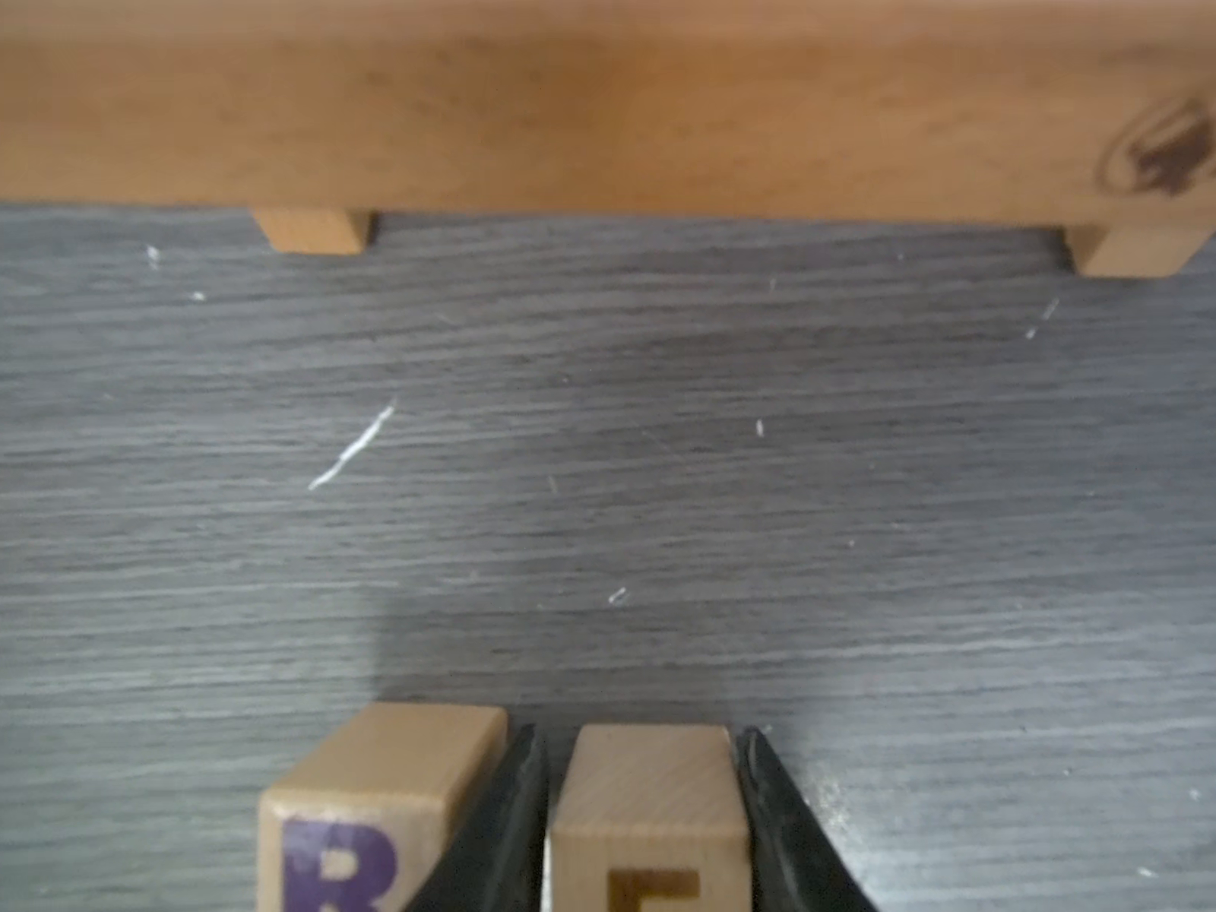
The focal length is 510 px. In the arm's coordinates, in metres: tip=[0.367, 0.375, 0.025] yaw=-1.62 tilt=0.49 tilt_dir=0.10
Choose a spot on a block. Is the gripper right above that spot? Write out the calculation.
Block: at (651, 831)
Where the gripper would land: (665, 751)
Offset right in the picture ≈ -0.001 m
Offset up in the picture ≈ 0.000 m
Picture right, in the arm's axes = (cos(yaw), sin(yaw)) = (cos(-1.62), sin(-1.62)) = (-0.049, -0.999)
Picture up, in the arm's axes = (-sin(yaw), cos(yaw)) = (0.999, -0.049)
Move = offset right × picture right + offset up × picture up = -0.001 × (-0.049, -0.999) + 0.000 × (0.999, -0.049) = (0.000, 0.001) m
New position = tip + move = (0.367, 0.375) + (0.000, 0.001) = (0.367, 0.376) m
Length of the move = √(0.000² + 0.001²) = 0.001 m
Lined up (within 0.02 m)? 0.001 < 0.02, so yes
